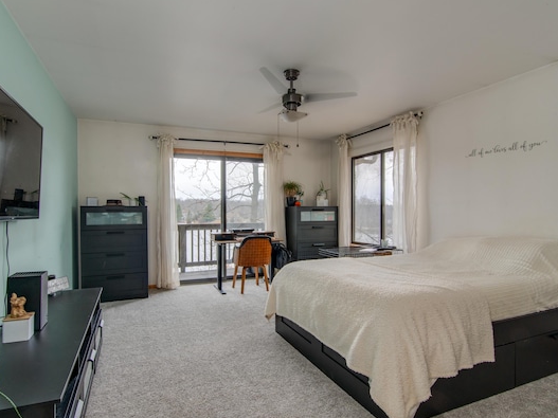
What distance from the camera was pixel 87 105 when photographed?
3.89 m

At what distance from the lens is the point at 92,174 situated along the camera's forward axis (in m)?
4.54

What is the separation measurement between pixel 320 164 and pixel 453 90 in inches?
110

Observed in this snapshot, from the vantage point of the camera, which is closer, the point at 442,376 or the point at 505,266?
the point at 442,376

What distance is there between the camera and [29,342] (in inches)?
61.3

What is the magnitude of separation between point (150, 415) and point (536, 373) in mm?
2540

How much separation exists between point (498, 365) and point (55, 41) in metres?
3.85

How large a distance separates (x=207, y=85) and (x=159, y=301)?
9.08 ft

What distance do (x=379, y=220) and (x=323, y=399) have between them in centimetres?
334

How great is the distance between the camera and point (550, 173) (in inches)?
110

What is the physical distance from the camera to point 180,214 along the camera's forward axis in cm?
516

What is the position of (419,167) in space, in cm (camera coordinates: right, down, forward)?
(175, -51, 397)

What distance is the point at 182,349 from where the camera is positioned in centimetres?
267

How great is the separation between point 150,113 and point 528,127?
4267 mm

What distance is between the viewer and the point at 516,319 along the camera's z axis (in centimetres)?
206

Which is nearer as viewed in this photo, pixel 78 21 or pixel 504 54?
pixel 78 21

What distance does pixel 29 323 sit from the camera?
5.23 ft

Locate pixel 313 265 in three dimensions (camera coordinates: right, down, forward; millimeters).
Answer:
(302, 488, 2746)

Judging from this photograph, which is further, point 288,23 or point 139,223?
point 139,223

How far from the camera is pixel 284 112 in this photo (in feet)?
10.3

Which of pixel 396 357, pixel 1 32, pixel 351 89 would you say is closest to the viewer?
pixel 396 357

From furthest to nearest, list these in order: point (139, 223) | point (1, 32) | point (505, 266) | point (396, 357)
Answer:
1. point (139, 223)
2. point (505, 266)
3. point (1, 32)
4. point (396, 357)

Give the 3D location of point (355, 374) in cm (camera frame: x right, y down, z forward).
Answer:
(46, 101, 192)
